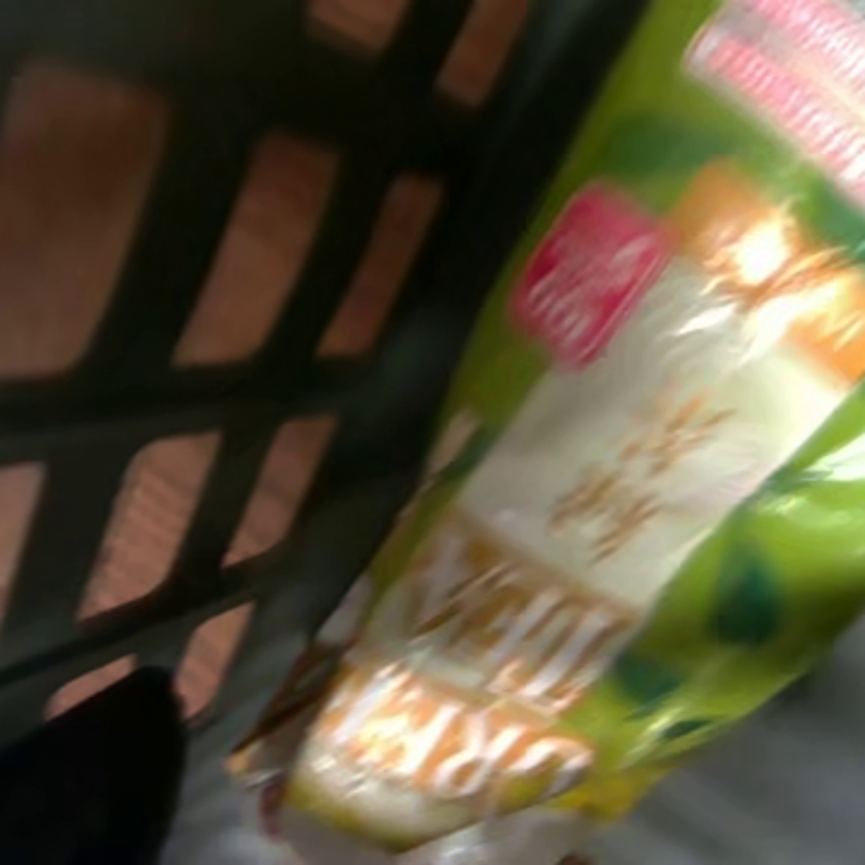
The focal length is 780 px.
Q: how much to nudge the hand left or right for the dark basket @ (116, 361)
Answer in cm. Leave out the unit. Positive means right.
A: -3.6
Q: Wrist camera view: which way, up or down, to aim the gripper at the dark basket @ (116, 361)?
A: up
